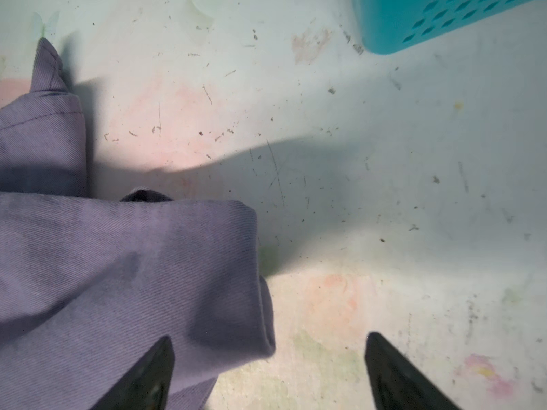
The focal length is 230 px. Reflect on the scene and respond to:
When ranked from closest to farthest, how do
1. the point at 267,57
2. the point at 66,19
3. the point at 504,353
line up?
the point at 504,353 < the point at 267,57 < the point at 66,19

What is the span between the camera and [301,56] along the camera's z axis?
0.181 m

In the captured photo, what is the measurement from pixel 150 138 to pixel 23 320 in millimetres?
155

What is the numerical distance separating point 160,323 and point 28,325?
0.113 meters

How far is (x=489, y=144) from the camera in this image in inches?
5.97

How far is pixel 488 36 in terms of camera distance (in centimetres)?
15.6

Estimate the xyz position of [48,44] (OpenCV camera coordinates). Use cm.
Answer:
(-21.2, -14.1, 21.0)

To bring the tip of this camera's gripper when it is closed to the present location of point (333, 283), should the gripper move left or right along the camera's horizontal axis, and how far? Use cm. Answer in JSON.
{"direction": "right", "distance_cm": 4.6}

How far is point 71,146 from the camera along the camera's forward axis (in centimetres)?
19.9

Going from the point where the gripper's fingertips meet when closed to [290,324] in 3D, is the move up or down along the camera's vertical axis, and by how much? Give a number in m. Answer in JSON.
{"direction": "down", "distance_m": 0.029}

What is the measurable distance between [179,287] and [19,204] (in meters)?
0.143

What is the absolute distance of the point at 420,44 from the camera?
16.4 cm

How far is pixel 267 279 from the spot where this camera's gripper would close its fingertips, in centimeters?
8.0

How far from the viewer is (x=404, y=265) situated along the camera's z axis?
0.512 feet

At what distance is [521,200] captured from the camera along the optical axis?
0.146m

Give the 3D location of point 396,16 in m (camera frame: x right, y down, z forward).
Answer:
(0.064, -0.092, 0.126)

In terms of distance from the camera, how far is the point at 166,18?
21.0 cm

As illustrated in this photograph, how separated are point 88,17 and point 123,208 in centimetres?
21.8

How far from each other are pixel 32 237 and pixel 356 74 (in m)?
0.252

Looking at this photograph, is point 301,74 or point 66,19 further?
point 66,19

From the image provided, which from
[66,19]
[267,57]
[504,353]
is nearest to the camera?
[504,353]

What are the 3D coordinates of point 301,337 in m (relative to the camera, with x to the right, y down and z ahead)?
(0.020, 0.090, 0.166)

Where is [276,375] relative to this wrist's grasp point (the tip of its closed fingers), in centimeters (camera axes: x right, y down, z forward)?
(0.5, 6.5, 7.4)

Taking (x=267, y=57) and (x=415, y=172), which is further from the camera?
(x=267, y=57)

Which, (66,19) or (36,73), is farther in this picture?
(66,19)

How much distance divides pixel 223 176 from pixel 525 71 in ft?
0.676

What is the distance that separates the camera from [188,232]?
0.134 metres
